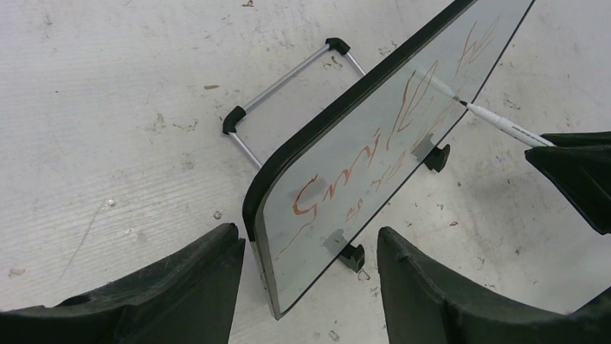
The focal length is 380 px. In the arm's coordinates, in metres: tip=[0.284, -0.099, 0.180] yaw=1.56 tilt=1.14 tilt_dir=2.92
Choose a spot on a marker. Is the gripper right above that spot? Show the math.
Marker: at (522, 133)
Where the gripper would land: (292, 236)
Offset right in the picture ≈ 0.205 m
Offset up in the picture ≈ 0.092 m
Picture right, in the arm's axes = (cos(yaw), sin(yaw)) = (cos(1.56), sin(1.56)) = (0.011, 1.000)
Picture up, in the arm's axes = (-sin(yaw), cos(yaw)) = (-1.000, 0.011)
Move = offset right · picture right + offset up · picture up = 0.205 · (0.011, 1.000) + 0.092 · (-1.000, 0.011) = (-0.090, 0.206) m
Goal = tip + move = (0.284, -0.099) + (-0.090, 0.206) = (0.194, 0.107) m
Distance to move = √((-0.090)² + 0.206²) = 0.225 m
Lined up (within 0.02 m)? 0.225 ≥ 0.02, so no
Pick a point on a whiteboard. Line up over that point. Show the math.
Whiteboard: at (331, 177)
Where the gripper would land: (292, 236)
Offset right in the picture ≈ 0.011 m
Offset up in the picture ≈ 0.024 m
Picture right, in the arm's axes = (cos(yaw), sin(yaw)) = (cos(1.56), sin(1.56)) = (0.011, 1.000)
Picture up, in the arm's axes = (-sin(yaw), cos(yaw)) = (-1.000, 0.011)
Move = offset right · picture right + offset up · picture up = 0.011 · (0.011, 1.000) + 0.024 · (-1.000, 0.011) = (-0.024, 0.011) m
Goal = tip + move = (0.284, -0.099) + (-0.024, 0.011) = (0.260, -0.088) m
Distance to move = √((-0.024)² + 0.011²) = 0.026 m
Lined up before the move (within 0.02 m)? 0.026 ≥ 0.02, so no
